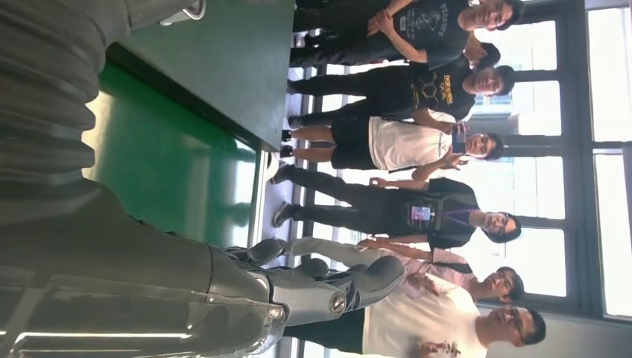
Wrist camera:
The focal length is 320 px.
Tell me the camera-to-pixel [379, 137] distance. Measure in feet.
5.3
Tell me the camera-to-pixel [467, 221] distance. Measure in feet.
5.2
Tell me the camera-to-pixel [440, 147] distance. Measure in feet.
5.2
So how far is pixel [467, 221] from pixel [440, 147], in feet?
1.3
